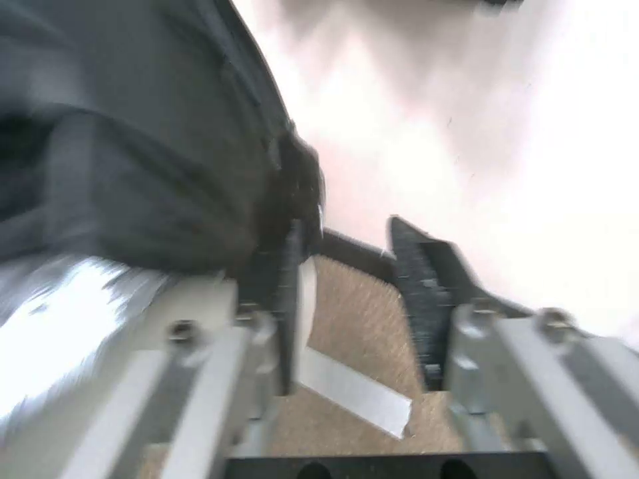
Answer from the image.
- sensor-to-spot at (569, 303) distance: 18.7 inches
- the spot at (380, 233) z distance from camera: 22.8 inches
- the spot at (401, 352) → the spot at (569, 303) length: 10.0 inches
- depth at the spot at (401, 352): 20.9 inches
